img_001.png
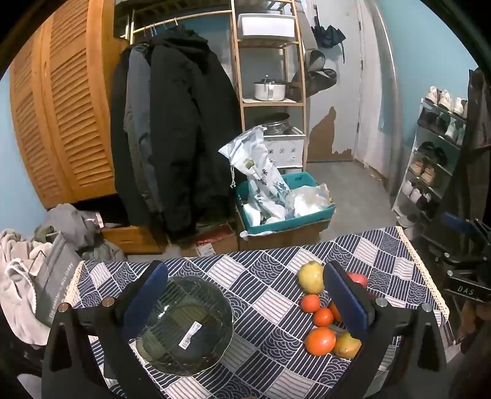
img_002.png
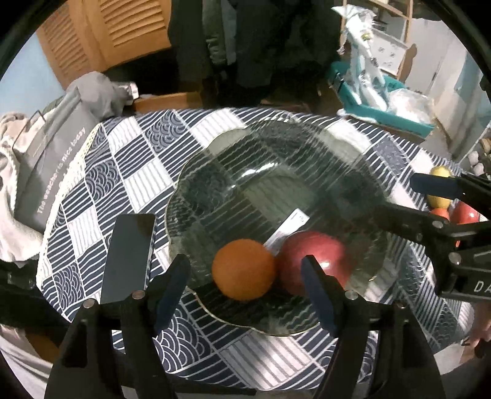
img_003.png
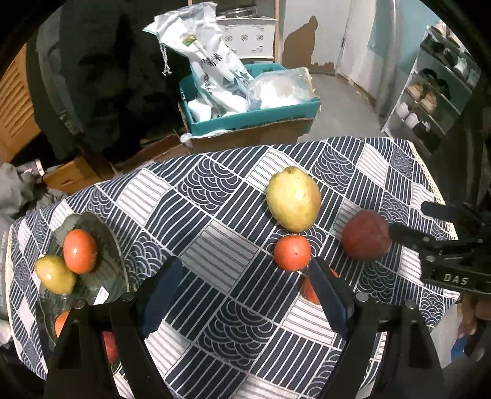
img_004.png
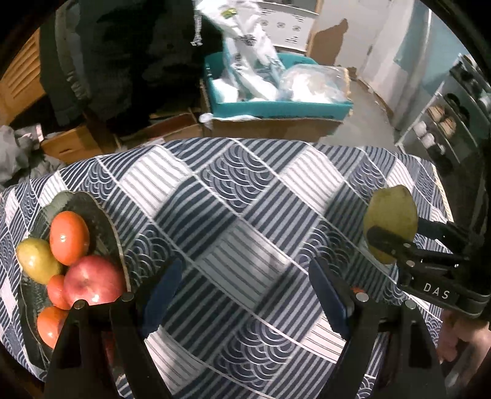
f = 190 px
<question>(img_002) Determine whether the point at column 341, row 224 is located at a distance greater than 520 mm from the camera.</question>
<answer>no</answer>
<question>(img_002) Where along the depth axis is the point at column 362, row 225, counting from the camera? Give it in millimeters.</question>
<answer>189 mm</answer>
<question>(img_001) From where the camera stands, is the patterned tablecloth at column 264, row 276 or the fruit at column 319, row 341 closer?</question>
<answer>the fruit</answer>
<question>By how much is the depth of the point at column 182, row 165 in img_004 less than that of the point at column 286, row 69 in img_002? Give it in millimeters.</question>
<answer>244 mm</answer>
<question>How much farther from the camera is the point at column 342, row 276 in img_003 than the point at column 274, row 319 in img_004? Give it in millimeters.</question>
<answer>53 mm</answer>
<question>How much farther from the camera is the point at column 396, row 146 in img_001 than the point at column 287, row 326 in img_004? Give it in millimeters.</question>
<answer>945 mm</answer>
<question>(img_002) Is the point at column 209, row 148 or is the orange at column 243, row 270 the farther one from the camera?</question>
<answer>the point at column 209, row 148</answer>
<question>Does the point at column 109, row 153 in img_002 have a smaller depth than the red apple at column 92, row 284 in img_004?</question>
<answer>no</answer>
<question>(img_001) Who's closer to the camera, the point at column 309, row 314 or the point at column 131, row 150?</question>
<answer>the point at column 309, row 314</answer>
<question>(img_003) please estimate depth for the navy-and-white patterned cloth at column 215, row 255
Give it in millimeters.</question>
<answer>224 mm</answer>
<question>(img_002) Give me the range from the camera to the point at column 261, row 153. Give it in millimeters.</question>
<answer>263 mm</answer>
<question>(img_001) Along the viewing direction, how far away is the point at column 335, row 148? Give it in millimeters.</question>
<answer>1726 mm</answer>
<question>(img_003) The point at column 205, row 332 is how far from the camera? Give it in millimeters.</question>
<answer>174 mm</answer>
